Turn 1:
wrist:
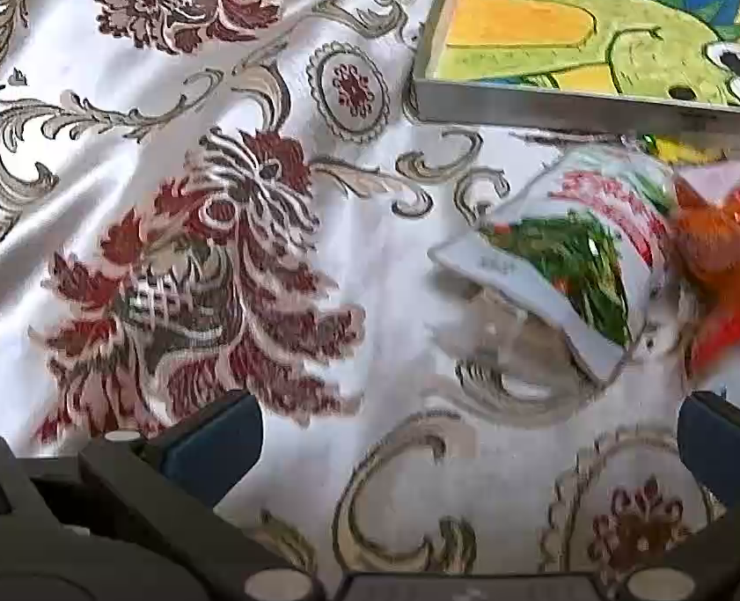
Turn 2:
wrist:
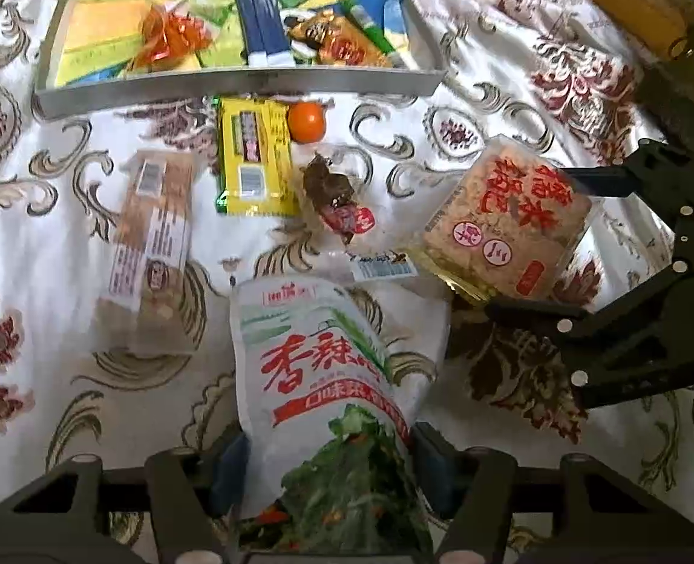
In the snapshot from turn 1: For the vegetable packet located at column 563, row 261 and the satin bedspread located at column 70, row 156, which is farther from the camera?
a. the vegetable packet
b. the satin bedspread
b
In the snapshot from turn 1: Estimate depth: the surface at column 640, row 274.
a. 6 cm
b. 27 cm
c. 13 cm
b
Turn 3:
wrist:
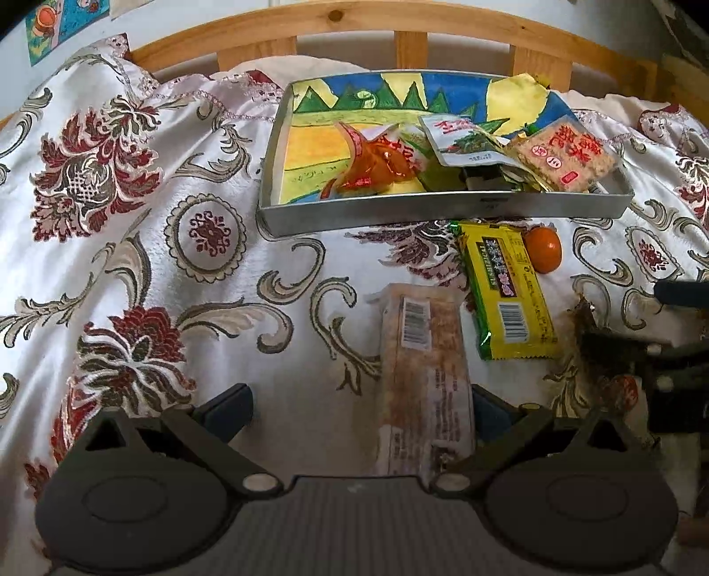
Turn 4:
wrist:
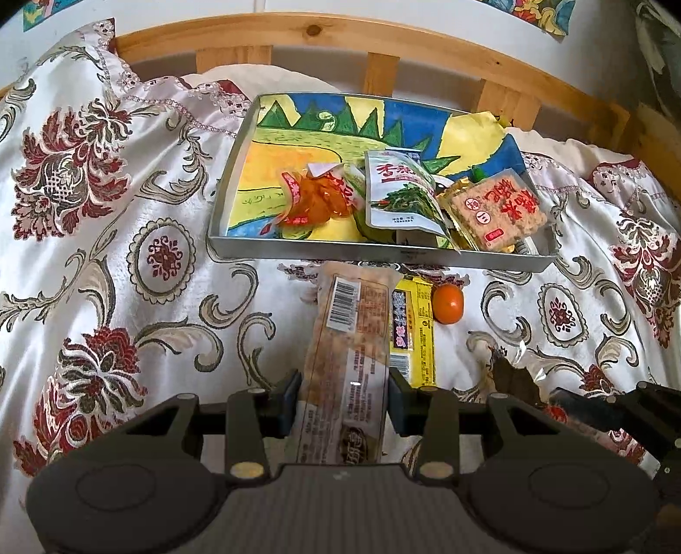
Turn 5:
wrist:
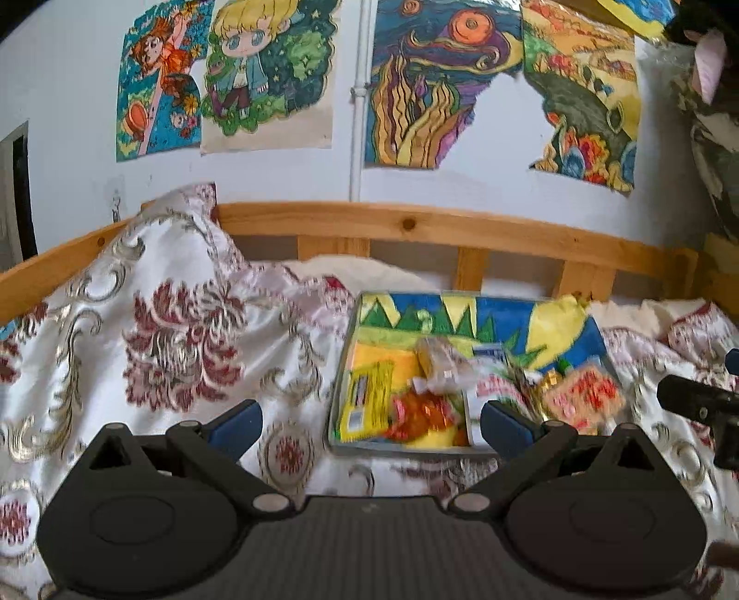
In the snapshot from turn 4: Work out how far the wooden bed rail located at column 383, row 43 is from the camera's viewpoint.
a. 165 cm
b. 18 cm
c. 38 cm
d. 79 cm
c
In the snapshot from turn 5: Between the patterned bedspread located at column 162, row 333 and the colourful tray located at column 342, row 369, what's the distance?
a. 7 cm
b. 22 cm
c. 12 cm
b
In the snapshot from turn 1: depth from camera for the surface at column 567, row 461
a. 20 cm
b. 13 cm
a
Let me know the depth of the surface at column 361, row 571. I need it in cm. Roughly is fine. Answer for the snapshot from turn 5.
4 cm.
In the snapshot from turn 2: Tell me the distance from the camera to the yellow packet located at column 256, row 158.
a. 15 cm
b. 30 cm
b
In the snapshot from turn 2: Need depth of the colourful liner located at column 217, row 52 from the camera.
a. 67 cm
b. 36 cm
b
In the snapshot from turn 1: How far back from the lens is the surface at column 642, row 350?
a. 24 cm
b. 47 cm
a
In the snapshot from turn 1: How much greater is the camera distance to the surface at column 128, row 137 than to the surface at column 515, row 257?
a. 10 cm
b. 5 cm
a
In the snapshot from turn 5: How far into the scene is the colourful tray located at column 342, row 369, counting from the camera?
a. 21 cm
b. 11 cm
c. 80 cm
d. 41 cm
d
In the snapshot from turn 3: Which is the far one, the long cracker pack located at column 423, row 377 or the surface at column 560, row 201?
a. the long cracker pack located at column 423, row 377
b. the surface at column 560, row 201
b
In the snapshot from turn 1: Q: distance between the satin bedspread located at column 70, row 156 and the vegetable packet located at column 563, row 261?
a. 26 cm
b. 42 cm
a
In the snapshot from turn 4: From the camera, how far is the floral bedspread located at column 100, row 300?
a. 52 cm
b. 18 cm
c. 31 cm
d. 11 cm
b
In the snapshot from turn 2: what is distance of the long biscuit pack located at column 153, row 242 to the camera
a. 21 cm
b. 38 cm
a
